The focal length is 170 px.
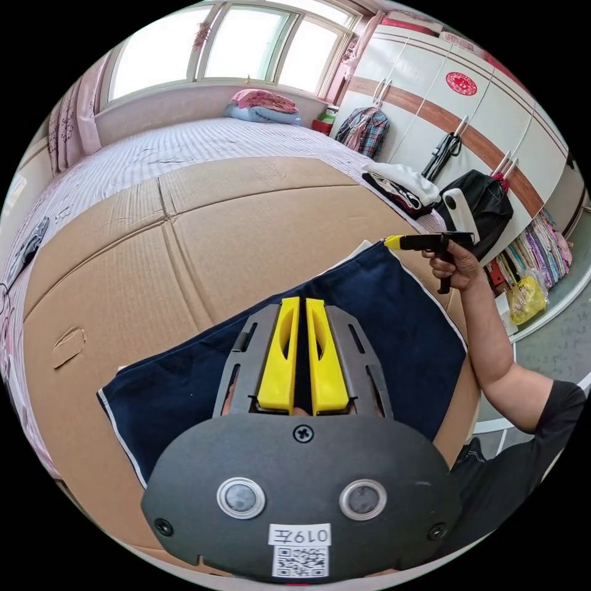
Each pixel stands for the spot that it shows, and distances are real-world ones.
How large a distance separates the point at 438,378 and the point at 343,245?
457mm

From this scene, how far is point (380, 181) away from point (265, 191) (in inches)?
34.61

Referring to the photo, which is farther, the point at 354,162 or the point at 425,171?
the point at 425,171

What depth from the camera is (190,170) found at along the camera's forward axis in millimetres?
518

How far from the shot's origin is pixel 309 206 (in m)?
0.557

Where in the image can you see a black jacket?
(487, 205)

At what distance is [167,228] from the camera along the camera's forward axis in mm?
360

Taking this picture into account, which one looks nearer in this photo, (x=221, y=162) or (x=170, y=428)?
(x=170, y=428)

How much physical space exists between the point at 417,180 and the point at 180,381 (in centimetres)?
145.1

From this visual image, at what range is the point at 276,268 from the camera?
0.383 m

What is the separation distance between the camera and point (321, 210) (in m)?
0.562

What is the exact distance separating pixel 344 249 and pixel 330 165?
33.29 inches

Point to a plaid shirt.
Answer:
(367,130)

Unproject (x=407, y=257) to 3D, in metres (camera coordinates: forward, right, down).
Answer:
(0.571, 0.406, -0.158)

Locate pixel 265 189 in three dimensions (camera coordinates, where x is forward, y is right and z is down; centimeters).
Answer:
(54.5, -12.5, -39.4)

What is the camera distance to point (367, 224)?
1.983 ft

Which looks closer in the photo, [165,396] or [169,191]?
[165,396]

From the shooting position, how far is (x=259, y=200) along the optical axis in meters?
0.502

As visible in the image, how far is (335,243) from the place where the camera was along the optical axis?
48.5cm
